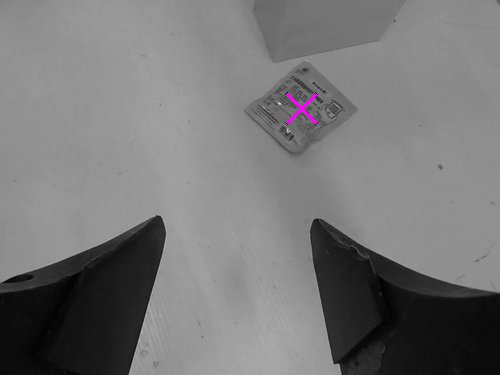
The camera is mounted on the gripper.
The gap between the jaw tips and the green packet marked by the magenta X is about 9.5 inches.
